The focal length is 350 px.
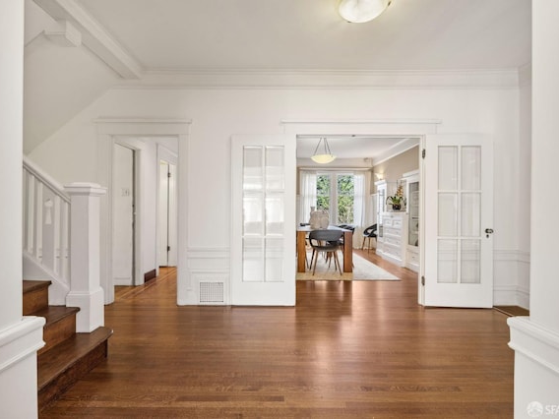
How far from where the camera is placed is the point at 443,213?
13.3 ft

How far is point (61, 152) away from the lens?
13.4 feet

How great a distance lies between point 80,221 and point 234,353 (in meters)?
1.51

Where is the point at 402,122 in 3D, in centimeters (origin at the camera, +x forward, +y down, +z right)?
(408, -103, 145)

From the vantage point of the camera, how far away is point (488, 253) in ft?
13.0

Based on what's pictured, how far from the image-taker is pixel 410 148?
7180 mm

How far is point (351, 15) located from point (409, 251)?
508 centimetres

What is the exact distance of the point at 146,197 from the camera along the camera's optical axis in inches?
214

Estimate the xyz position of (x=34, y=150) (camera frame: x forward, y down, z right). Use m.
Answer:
(4.04, -0.69, -2.87)

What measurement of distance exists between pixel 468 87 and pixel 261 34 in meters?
2.54

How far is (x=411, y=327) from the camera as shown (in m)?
3.33

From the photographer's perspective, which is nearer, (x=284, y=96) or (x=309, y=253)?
(x=284, y=96)

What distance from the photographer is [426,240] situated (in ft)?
13.3

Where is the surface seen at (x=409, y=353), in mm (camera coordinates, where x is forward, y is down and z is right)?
(2694, 1125, 1017)

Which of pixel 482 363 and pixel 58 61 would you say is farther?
pixel 58 61

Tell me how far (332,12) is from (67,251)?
287 cm

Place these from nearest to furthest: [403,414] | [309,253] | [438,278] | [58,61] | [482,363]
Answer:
[403,414], [482,363], [58,61], [438,278], [309,253]

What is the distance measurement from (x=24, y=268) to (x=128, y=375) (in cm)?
112

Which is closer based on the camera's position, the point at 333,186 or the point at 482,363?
the point at 482,363

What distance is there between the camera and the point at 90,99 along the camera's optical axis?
13.1ft

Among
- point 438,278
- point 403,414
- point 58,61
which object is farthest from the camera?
point 438,278

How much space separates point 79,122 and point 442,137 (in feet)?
14.0

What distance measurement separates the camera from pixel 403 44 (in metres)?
3.45
